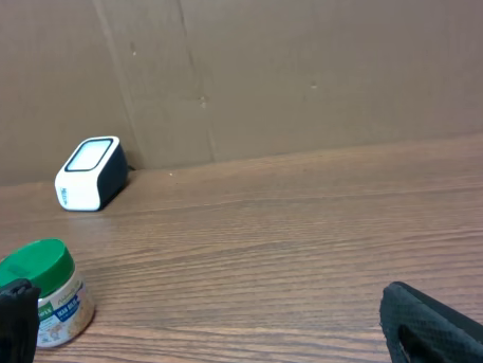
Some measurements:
What would it take, sideways and vertically, for the arm to point at the label near x=64, y=307, in inches?
5.7 left, 6.9 down

Robot, is the jar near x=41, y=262 under 20 in from your finger tips? (yes/no)
Yes.

What's the approach-axis offset to the label near x=64, y=307 from the fingertips, in inches? Digits only.
6.4

